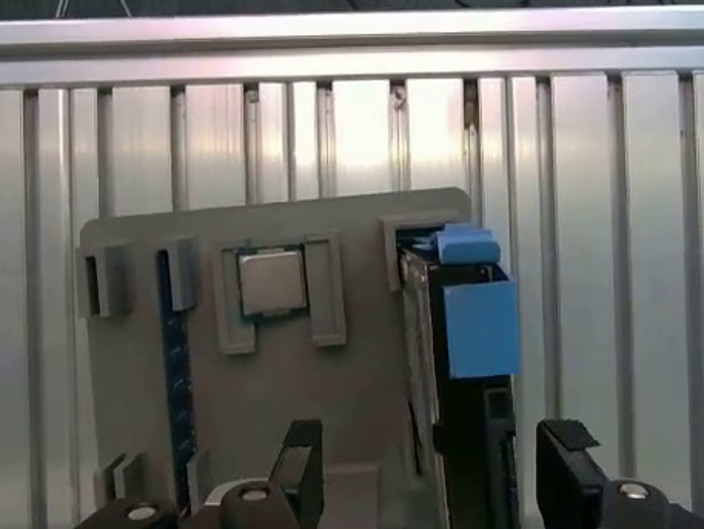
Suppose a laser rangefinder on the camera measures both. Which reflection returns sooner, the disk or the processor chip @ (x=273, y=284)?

the disk

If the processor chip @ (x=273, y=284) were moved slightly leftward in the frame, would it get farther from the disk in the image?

yes

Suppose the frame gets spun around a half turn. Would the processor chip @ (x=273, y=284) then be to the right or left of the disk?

right

